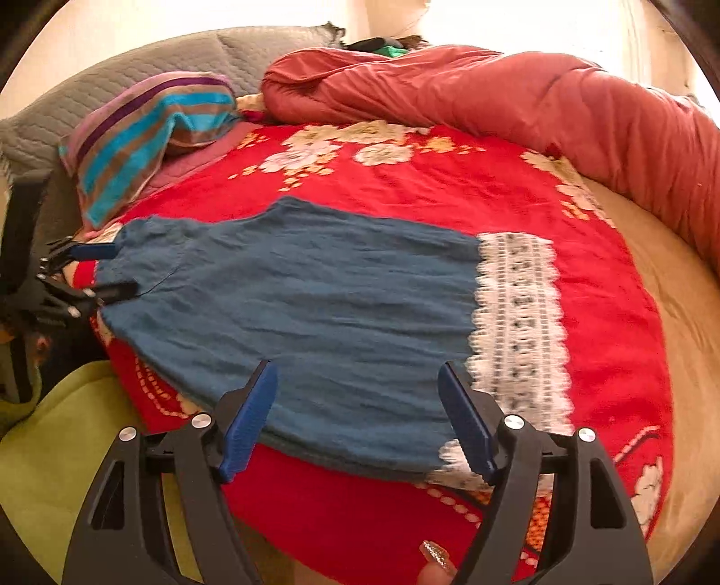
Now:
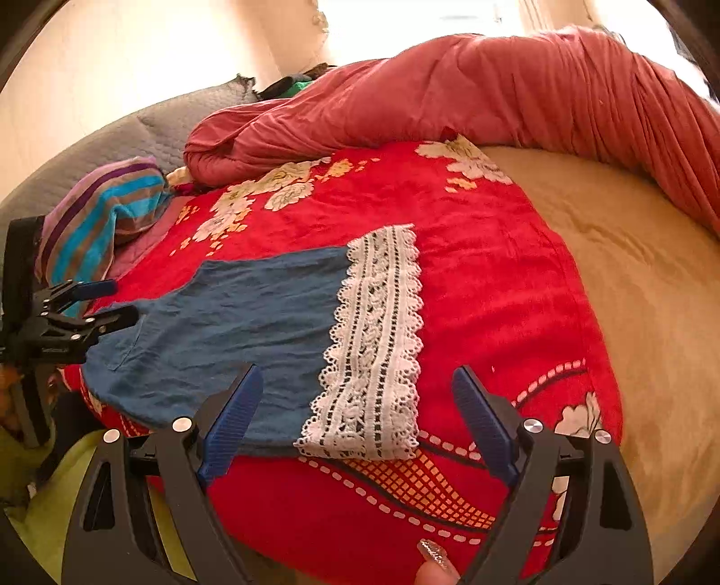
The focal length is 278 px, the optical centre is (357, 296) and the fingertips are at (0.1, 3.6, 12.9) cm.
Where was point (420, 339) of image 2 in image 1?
[569, 376]
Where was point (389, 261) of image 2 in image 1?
[531, 275]
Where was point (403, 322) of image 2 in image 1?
[552, 352]
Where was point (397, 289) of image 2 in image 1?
[543, 310]
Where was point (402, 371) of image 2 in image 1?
[560, 410]
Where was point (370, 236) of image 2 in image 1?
[505, 236]
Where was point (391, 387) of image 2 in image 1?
[552, 426]
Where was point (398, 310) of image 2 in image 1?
[548, 336]
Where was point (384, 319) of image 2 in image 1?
[536, 342]
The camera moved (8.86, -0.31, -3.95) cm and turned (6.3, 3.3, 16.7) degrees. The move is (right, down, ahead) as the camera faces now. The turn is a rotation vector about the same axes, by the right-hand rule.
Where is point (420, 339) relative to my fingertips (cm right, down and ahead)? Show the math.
Match in image 1: (569, 376)
Lens distortion: too large to triangulate
Depth by eye ≈ 17.1 cm
Right of the camera ≈ 4.0 cm
Down from the camera ≈ 2.8 cm
From the fingertips = (right, down, depth) − fingertips = (4.0, 2.8, 17.1) − (0.1, 3.6, 12.9) = (3.9, -0.8, 4.2) cm
Between the fingers? no
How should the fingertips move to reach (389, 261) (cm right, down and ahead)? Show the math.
Match in image 1: (531, 275)
Lens distortion: too large to triangulate
Depth by eye ≈ 23.4 cm
Right of the camera = (x − centre x) × depth / focal length = (389 − 357) × 23.4 / 278 = 2.7 cm
Down from the camera = (y − centre y) × depth / focal length = (261 − 296) × 23.4 / 278 = -2.9 cm
From the fingertips = (right, down, depth) − fingertips = (2.7, -2.9, 23.4) − (0.1, 3.6, 12.9) = (2.6, -6.5, 10.5) cm
Between the fingers? no
